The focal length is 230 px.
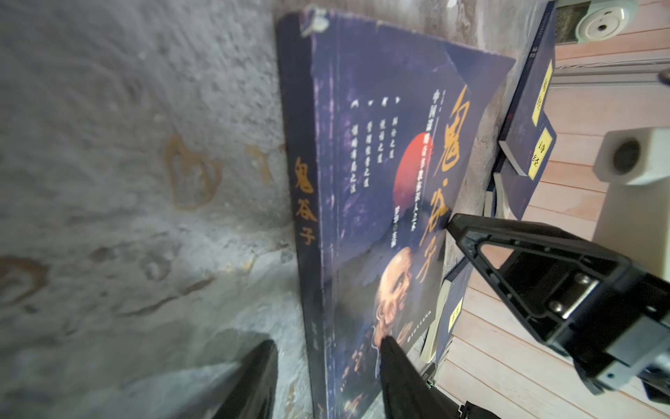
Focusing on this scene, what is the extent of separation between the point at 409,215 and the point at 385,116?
5.9cm

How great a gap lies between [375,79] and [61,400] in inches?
4.13

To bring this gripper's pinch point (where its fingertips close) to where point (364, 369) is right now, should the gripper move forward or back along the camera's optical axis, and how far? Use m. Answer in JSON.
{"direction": "forward", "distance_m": 0.046}

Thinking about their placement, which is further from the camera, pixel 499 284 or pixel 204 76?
pixel 499 284

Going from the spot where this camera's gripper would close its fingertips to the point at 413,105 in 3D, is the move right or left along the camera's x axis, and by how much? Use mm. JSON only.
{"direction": "right", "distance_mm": 32}

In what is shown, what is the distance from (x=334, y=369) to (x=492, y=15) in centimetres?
24.4

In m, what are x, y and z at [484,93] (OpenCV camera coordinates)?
(0.099, -0.072, 0.149)

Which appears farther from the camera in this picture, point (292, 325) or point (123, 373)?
point (292, 325)

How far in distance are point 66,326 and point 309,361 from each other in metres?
0.09

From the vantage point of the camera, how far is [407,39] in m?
0.07

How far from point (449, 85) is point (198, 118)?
107 mm

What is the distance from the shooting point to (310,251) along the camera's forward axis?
0.272 feet

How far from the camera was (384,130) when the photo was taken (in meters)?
0.08

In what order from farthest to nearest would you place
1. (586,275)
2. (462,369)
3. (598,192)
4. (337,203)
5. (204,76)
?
(462,369) → (598,192) → (586,275) → (337,203) → (204,76)

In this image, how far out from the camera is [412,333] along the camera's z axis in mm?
207

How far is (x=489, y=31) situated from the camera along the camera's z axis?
0.18 meters

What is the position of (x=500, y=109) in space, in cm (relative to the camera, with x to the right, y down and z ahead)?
(20.3, -11.6, 27.7)

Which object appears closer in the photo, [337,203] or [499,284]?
[337,203]

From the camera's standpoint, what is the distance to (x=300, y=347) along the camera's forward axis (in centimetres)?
11.0

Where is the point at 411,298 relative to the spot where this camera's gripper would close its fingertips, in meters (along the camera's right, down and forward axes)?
(0.061, 0.008, 0.078)

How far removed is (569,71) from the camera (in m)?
0.59

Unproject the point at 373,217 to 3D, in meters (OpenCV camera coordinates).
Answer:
(0.018, 0.001, 0.096)

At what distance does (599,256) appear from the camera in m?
0.14

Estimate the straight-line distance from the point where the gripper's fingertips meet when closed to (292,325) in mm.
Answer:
18

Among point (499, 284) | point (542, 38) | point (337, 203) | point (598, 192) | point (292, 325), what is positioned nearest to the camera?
point (337, 203)

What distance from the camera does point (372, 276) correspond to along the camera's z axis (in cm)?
11.3

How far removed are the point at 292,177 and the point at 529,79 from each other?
40.3cm
